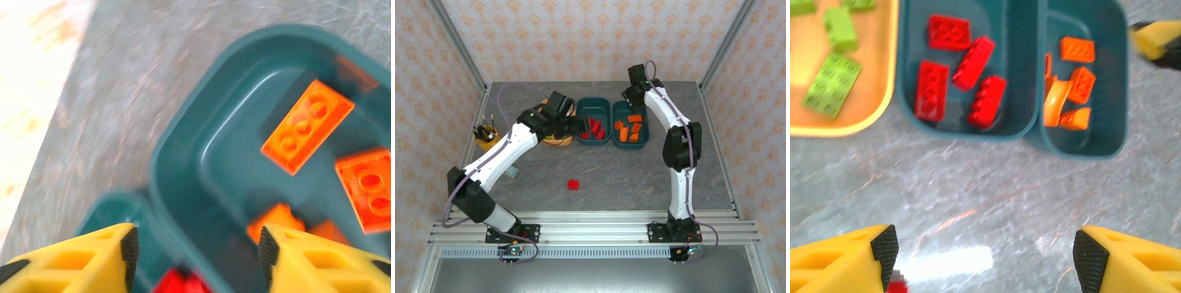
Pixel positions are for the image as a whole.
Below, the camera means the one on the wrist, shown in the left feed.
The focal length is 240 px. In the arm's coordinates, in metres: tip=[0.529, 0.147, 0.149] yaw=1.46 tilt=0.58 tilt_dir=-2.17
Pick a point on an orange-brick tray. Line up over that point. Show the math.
Orange-brick tray: pixel (183, 128)
Where the gripper would land: (274, 161)
Error right in the image ≈ -0.057 m
Error up in the image ≈ 0.030 m
Image right, in the arm's axes = (cos(yaw), sin(yaw)) = (cos(1.46), sin(1.46)) = (0.111, 0.994)
Image up, in the arm's axes = (-sin(yaw), cos(yaw)) = (-0.994, 0.111)
Move = error right * image right + error up * image up = -0.057 * (0.111, 0.994) + 0.030 * (-0.994, 0.111) = (-0.036, -0.053) m
Target = tip + move = (0.529, 0.147) + (-0.036, -0.053) = (0.493, 0.094) m
Distance to move = sqrt((-0.036)^2 + (-0.053)^2) = 0.064 m
Lined up before the move (within 0.02 m)? 0.064 >= 0.02, so no
